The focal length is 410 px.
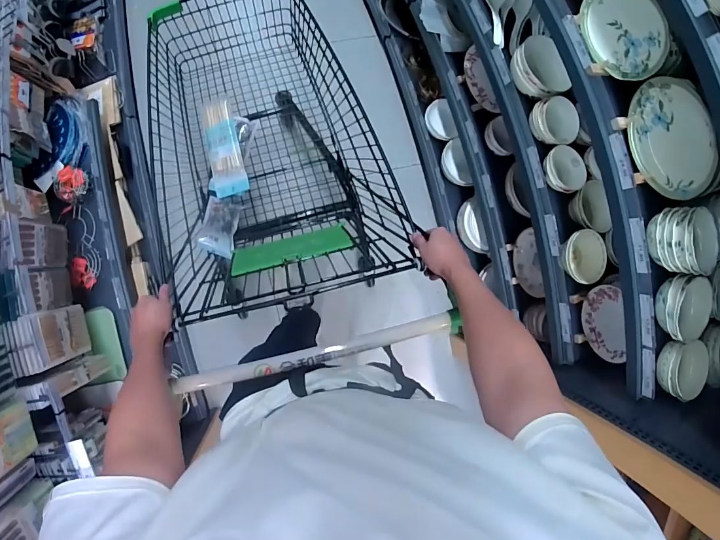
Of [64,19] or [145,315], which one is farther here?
[64,19]

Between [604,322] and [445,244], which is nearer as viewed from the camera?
[445,244]

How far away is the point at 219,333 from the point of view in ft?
4.713

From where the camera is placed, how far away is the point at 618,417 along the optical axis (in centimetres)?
67.7

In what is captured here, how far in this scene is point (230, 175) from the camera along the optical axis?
1015 millimetres

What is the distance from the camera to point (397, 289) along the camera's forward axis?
1561 millimetres

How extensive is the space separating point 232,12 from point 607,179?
0.930 metres

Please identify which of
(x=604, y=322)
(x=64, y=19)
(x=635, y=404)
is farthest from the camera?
(x=64, y=19)

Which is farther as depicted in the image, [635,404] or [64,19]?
[64,19]

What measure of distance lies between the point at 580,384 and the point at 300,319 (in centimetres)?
86.2

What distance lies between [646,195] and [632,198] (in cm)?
3.6

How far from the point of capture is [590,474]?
232 millimetres

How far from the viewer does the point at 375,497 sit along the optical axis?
10.13 inches

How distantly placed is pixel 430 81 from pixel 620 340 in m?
1.090

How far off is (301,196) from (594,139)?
77.6cm

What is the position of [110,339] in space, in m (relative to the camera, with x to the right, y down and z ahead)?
(-0.718, 0.202, 1.003)

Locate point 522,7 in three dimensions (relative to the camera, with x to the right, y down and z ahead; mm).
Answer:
(492, -726, 897)

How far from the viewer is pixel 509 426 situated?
1.103ft

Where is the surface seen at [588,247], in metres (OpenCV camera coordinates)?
(0.580, -0.060, 0.898)

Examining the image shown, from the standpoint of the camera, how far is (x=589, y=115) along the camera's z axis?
652 millimetres

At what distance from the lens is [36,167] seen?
0.972 meters

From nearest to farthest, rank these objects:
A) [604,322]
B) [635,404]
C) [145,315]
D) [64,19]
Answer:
[145,315] → [635,404] → [604,322] → [64,19]

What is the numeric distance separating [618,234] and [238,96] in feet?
3.263
